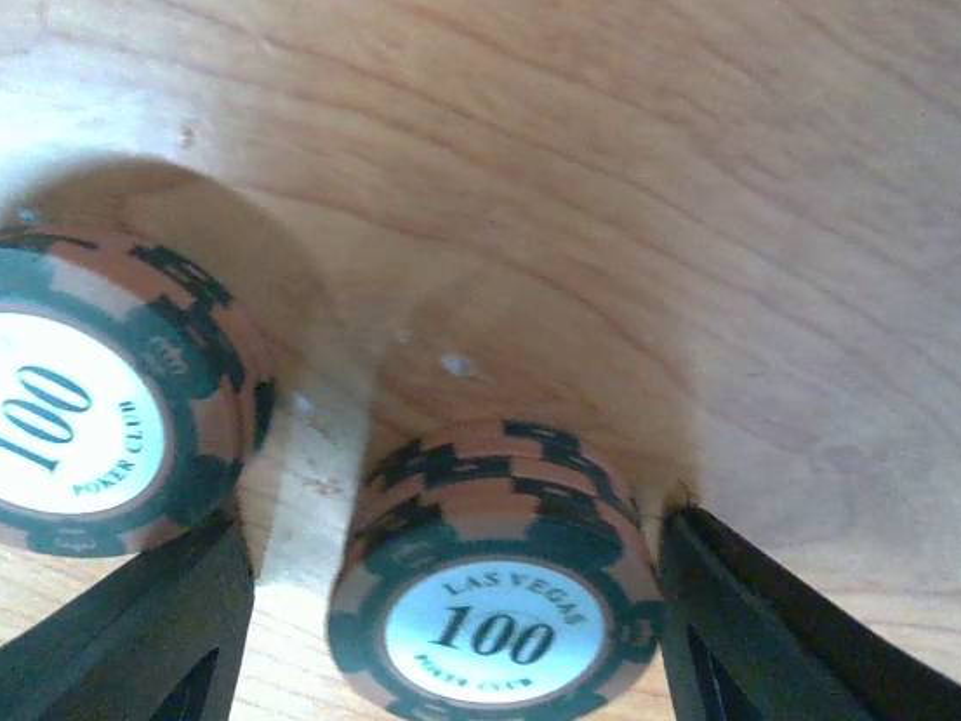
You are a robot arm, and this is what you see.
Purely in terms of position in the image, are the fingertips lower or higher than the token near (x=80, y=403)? lower
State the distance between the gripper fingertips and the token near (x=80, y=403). 52 mm
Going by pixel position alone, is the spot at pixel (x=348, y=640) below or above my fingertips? below
